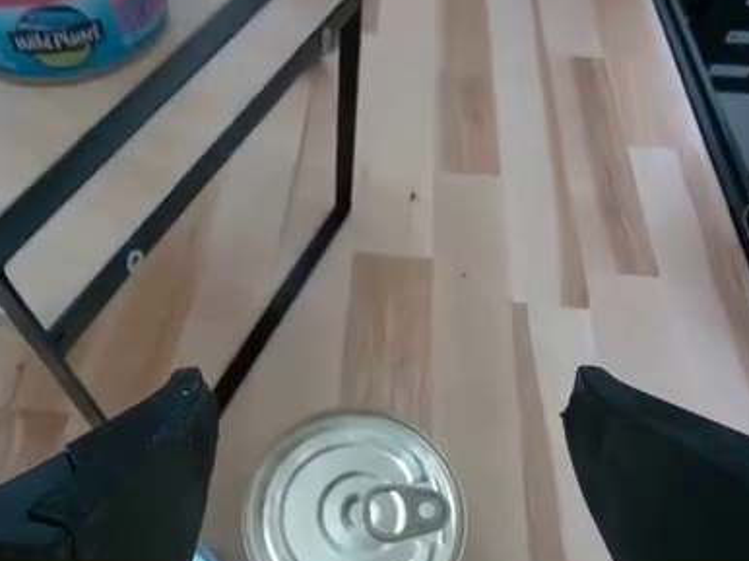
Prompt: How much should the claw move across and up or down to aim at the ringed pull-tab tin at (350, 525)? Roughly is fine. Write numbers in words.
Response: Left three millimetres, down one hundred twelve millimetres.

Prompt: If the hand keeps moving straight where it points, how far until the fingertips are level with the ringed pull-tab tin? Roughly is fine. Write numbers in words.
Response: One hundred one millimetres.

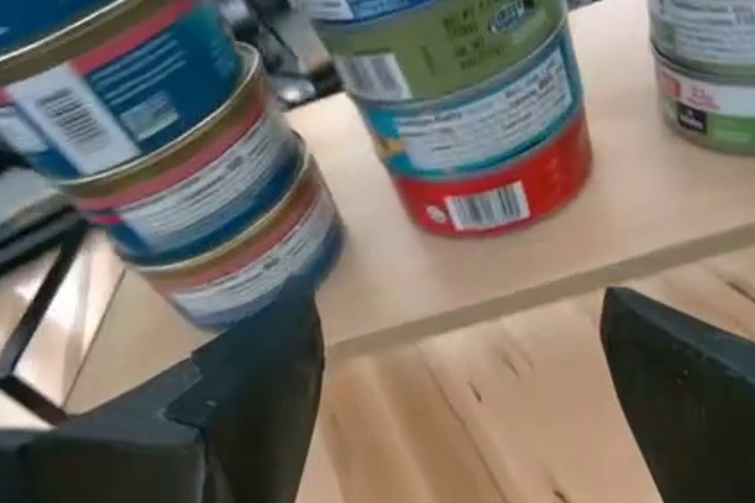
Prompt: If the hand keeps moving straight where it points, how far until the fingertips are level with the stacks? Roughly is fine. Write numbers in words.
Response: Eighty-seven millimetres.

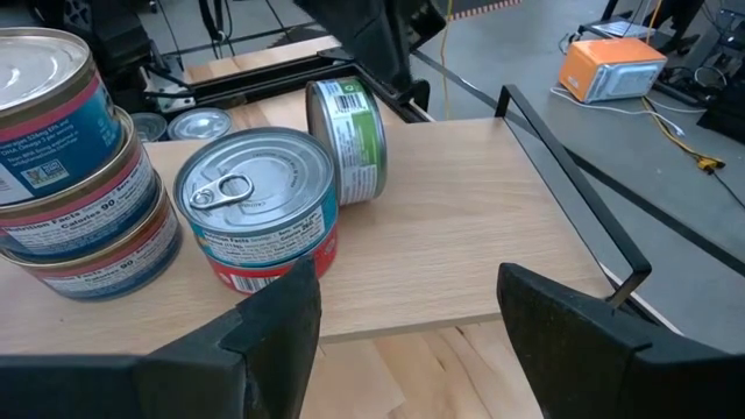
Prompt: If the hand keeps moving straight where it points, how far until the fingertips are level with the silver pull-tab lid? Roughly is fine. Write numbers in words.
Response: Eighty-six millimetres.

